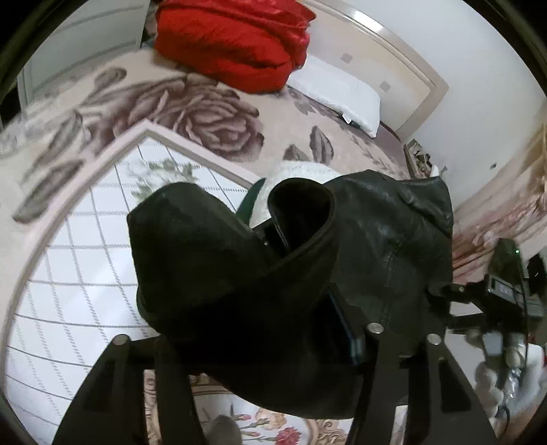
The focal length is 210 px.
[request] Distance of point (x=369, y=94) from the lens? A rough figure will do.
[reply] 88 cm
[request] Am I right that point (x=108, y=214) is closer to the camera than point (x=244, y=160), or not? Return a boolean.
[reply] true
[request] In terms of distance to the camera, which is greater: point (x=157, y=378) or point (x=234, y=191)?
[reply] point (x=234, y=191)
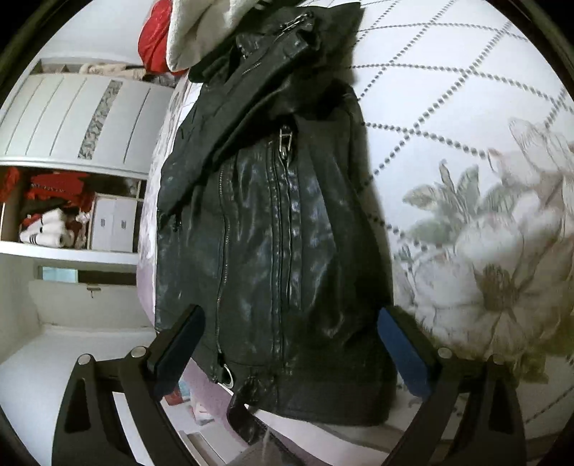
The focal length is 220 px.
[request] Distance of point (x=388, y=316) from the lens? A rough figure will do.
[reply] 9 cm
[request] In terms of distance to the camera, which is greater: point (x=122, y=111) or point (x=394, y=232)?
[reply] point (x=122, y=111)
